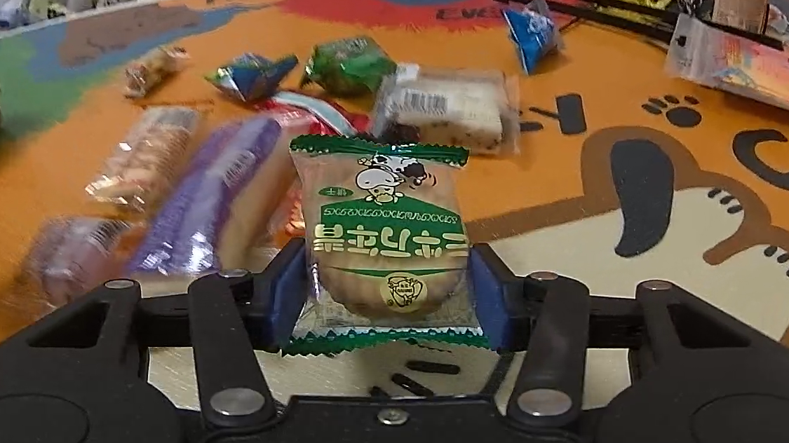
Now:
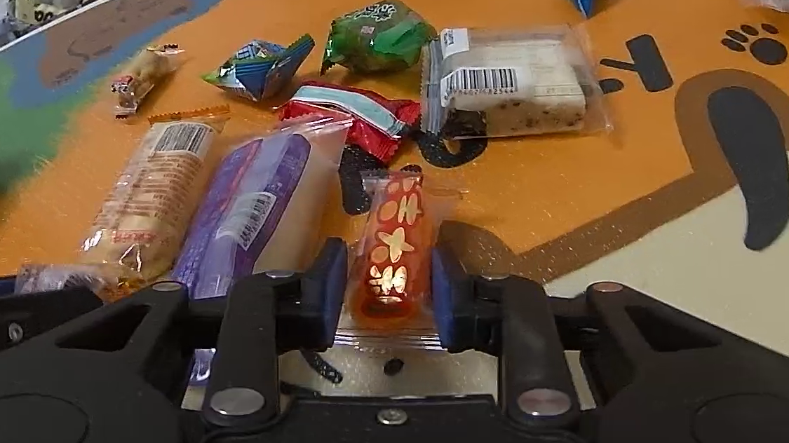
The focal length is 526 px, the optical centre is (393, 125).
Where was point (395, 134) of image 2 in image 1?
[347, 135]
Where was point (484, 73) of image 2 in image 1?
[422, 96]
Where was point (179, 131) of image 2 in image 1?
[175, 113]
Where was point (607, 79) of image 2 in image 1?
[531, 122]
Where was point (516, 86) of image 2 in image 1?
[445, 109]
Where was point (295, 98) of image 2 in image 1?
[274, 99]
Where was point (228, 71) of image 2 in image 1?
[225, 73]
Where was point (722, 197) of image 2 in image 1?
[604, 215]
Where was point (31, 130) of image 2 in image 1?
[46, 97]
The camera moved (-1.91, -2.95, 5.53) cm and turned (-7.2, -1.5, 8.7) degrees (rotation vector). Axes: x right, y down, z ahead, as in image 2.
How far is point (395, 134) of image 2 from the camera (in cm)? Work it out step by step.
Match in image 1: (347, 135)
Lens distortion: small
Corrected for the turn = (347, 135) rotated by (7.2, 1.5, -8.7) degrees = (358, 75)
Shift in y = 75 - 134 = -59 px
Pixels from centre = 75 - 125 = -50 px
Depth = (focal length · move down - pixels from centre · move ahead) / shift = (526 · (-2.95) - (-50) · 5.53) / (-59) = (-1551.7 - (-276.5)) / (-59) = -1275.2 / (-59) = 21.6 cm
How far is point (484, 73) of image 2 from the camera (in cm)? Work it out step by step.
Match in image 1: (422, 96)
Lens distortion: small
Corrected for the turn = (422, 96) rotated by (7.2, 1.5, -8.7) degrees = (426, 24)
Shift in x = 426 - 484 = -58 px
Pixels from centre = 426 - 393 = 33 px
Depth = (focal length · move right - pixels from centre · move ahead) / shift = (526 · (-1.91) - 33 · 5.53) / (-58) = (-1004.66 - 182.49) / (-58) = -1187.15 / (-58) = 20.5 cm
